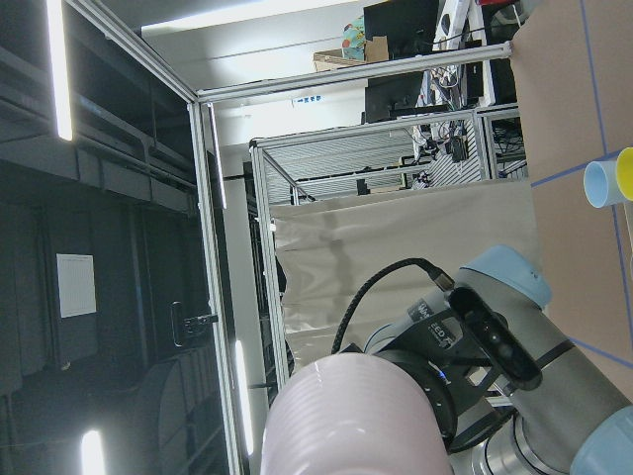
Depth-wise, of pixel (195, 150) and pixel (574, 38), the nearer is pixel (574, 38).
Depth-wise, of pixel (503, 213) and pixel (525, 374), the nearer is pixel (525, 374).
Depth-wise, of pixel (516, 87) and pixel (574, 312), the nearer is pixel (574, 312).
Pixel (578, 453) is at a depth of 0.305 m.
